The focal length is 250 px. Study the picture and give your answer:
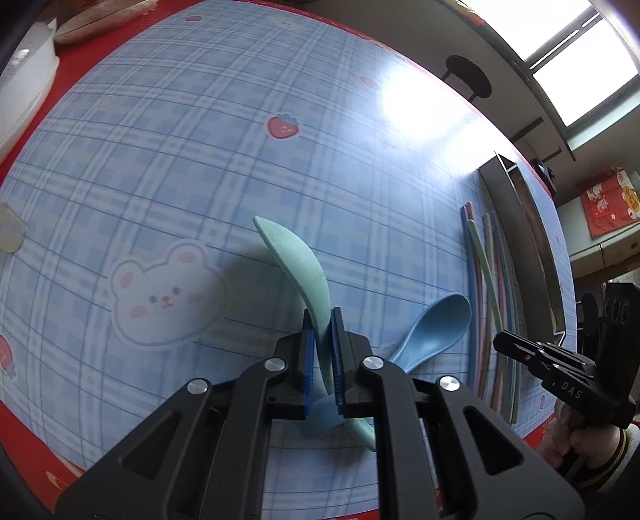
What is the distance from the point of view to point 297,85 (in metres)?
0.191

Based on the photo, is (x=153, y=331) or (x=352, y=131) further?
(x=352, y=131)

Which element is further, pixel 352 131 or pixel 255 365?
pixel 352 131

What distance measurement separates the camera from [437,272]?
7.16 inches

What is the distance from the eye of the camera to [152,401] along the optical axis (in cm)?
8.6

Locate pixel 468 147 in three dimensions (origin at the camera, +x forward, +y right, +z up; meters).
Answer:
(0.293, 0.217, 0.161)

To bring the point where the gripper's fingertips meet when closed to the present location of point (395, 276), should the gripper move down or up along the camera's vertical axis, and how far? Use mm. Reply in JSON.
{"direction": "up", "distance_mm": 21}

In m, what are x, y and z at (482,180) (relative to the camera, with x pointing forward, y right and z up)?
(0.275, 0.220, 0.103)

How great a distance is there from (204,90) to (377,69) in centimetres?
24.4

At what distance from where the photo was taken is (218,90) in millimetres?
156

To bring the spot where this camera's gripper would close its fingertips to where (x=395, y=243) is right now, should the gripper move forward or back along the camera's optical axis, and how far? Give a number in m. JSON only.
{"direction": "forward", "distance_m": 0.042}

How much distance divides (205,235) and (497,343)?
242 millimetres

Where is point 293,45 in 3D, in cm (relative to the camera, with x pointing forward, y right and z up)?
(21.8, -3.4, 25.7)

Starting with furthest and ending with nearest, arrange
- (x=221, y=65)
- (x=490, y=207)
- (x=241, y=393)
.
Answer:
(x=490, y=207) > (x=221, y=65) > (x=241, y=393)

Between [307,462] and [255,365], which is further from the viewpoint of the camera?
[307,462]

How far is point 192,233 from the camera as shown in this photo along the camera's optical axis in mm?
121

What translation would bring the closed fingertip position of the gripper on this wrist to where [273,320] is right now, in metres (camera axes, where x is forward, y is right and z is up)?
(-0.006, -0.025, 0.001)

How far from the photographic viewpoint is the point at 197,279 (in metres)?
0.116

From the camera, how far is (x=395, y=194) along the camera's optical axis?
0.189 metres

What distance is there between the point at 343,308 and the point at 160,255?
10.7 centimetres

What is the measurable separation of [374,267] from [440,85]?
1.447 feet

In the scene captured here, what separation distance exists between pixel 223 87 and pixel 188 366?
20.3 cm

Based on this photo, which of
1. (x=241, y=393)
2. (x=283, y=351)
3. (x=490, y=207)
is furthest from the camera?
(x=490, y=207)

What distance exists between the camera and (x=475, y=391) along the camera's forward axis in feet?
0.530

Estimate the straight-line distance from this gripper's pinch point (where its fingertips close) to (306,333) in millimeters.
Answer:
32

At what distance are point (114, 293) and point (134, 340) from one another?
27mm

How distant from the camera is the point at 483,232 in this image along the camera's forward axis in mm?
234
